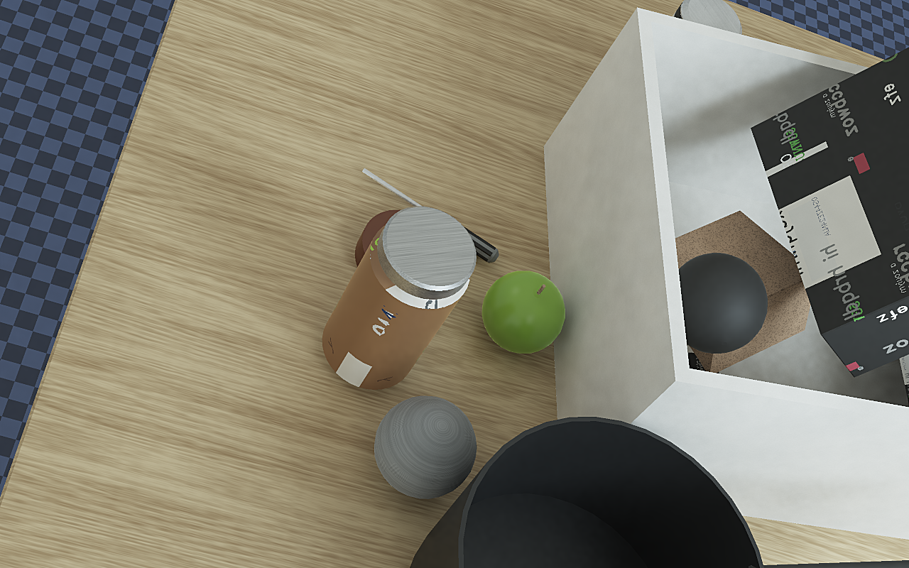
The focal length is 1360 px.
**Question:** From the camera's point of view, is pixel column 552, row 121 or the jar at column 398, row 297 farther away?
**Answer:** pixel column 552, row 121

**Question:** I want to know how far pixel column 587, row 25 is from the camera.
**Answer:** 1192 millimetres

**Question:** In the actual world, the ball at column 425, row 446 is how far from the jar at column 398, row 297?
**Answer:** 98 millimetres

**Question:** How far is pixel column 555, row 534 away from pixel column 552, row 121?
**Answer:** 364 millimetres

